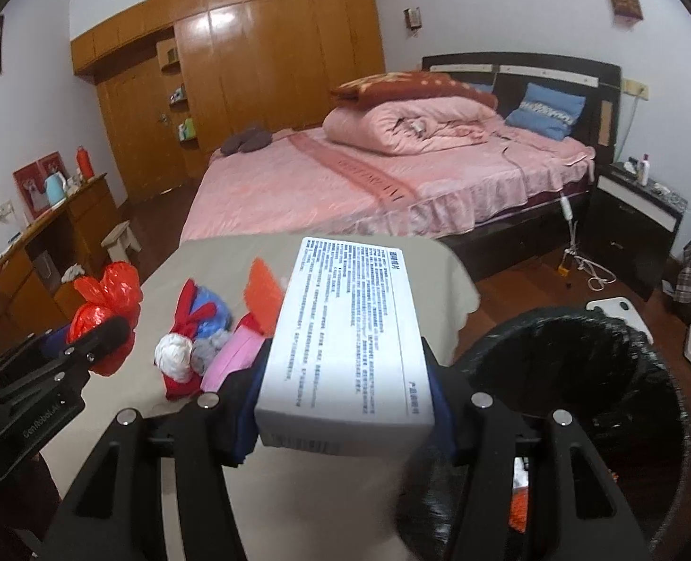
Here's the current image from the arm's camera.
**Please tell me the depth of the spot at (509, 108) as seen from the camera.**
147.6 cm.

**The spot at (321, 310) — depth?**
11.2 cm.

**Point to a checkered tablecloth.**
Not visible.

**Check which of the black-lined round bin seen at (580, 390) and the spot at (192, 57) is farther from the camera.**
The spot at (192, 57).

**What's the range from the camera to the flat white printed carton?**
10.3 cm.

